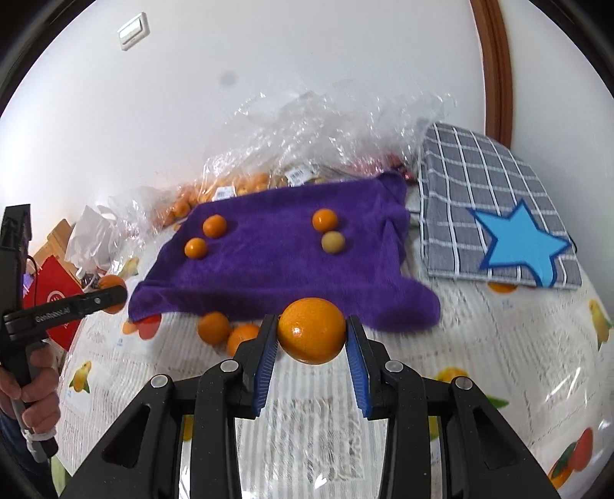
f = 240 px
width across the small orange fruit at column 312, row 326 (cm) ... 3
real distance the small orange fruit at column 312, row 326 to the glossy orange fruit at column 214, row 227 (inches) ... 12
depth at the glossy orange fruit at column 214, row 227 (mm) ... 355
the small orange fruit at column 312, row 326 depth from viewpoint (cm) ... 10
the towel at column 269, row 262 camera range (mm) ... 299
